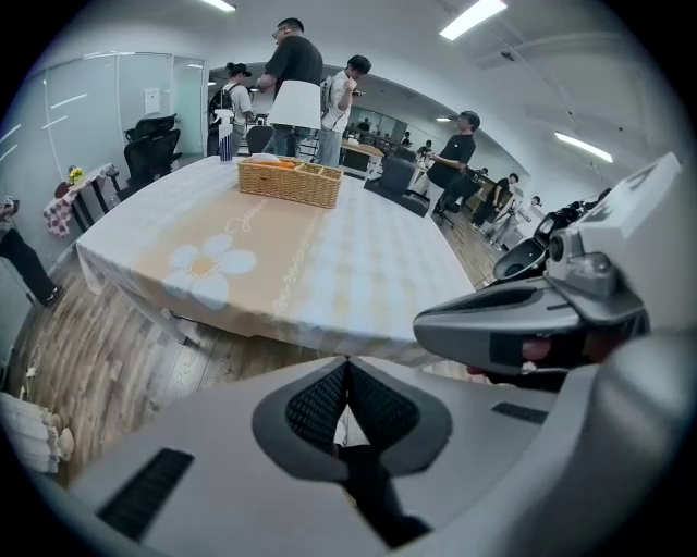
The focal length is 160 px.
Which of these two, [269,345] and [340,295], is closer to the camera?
[340,295]

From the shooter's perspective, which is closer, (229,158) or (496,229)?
(229,158)

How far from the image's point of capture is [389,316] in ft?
0.810

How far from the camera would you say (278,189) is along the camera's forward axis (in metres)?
0.377

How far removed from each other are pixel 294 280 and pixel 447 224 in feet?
10.250

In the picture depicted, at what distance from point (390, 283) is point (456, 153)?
5.856ft

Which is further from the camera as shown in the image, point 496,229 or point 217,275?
point 496,229

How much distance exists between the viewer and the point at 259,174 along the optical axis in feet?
1.141

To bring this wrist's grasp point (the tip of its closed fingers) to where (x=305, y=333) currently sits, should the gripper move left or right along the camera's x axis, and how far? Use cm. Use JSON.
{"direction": "left", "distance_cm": 7.0}

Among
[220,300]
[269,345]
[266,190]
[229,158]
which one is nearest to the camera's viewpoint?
[220,300]

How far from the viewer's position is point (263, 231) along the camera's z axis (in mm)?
294

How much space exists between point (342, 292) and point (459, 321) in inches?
7.25

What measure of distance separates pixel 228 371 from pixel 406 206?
1092 mm

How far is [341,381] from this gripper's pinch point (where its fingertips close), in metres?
0.024

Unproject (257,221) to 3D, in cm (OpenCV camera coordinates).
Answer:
(-19.3, -12.2, 30.9)

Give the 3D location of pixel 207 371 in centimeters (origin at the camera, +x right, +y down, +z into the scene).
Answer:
(-68.7, 45.0, 58.5)

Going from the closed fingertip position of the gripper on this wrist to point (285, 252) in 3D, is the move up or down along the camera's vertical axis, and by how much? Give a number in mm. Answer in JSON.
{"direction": "up", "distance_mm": 99}

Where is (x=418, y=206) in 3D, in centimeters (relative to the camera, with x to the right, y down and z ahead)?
(26.9, -28.4, 57.9)

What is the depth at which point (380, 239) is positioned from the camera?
15.04 inches

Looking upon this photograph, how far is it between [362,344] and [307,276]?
0.442 feet

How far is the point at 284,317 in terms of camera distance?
203 mm

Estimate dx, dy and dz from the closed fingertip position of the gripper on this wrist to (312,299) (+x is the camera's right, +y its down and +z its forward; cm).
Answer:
(-6.1, -2.4, 11.9)

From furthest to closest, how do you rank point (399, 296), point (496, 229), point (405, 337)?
point (496, 229), point (399, 296), point (405, 337)

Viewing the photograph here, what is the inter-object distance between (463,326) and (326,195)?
414 mm

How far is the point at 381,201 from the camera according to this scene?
0.563 meters

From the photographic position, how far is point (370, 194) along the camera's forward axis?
0.587m

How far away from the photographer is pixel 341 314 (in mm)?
226
